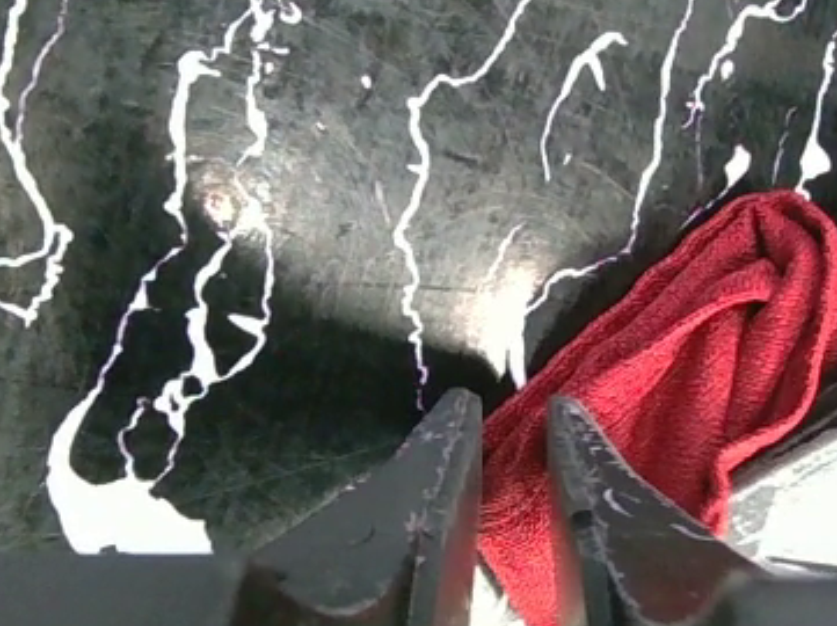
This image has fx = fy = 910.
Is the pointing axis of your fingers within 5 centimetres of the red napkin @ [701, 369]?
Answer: yes
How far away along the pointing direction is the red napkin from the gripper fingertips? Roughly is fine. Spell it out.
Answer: one centimetre
